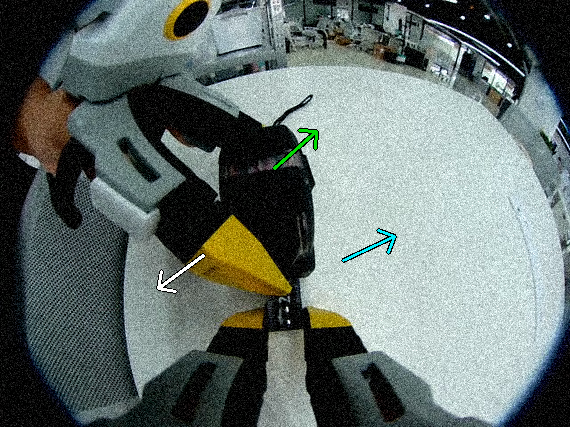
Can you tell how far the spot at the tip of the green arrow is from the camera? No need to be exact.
8 inches
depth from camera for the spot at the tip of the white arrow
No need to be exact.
5 inches
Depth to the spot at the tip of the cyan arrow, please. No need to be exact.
6 inches
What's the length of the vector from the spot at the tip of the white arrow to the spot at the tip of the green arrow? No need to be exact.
10 inches
